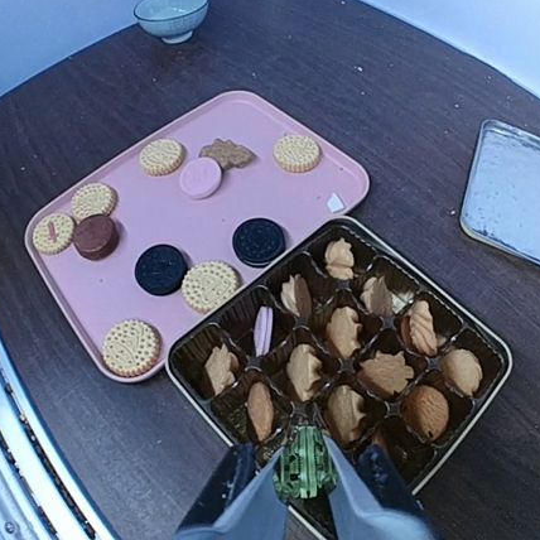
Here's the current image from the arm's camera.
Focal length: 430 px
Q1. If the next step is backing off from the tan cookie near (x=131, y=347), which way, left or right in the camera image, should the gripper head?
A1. Right

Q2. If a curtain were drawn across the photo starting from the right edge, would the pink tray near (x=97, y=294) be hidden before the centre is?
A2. No

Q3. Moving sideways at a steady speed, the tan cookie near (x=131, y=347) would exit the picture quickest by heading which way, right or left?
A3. Left

